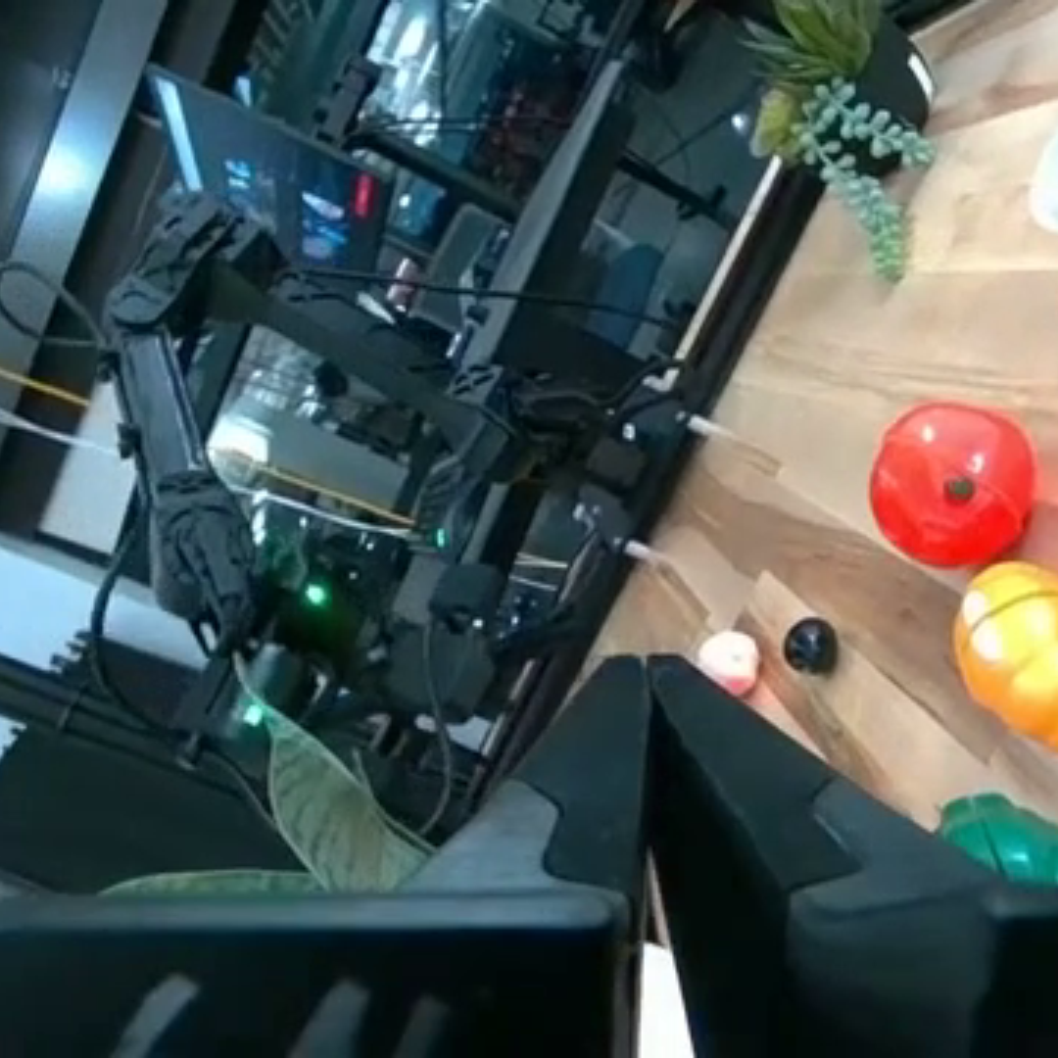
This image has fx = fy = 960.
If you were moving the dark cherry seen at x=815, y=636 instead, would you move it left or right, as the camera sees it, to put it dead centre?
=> Left
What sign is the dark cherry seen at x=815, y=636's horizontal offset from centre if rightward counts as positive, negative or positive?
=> Positive
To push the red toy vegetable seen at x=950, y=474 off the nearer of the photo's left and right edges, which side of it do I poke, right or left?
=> Left
